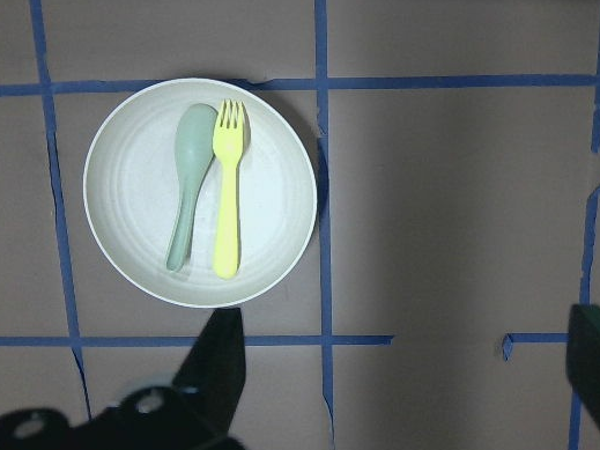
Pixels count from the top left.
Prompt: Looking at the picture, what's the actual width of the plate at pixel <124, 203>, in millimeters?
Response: About 202 millimeters, judging by the image.

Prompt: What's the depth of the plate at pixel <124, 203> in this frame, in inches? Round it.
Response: 19 inches from the camera.

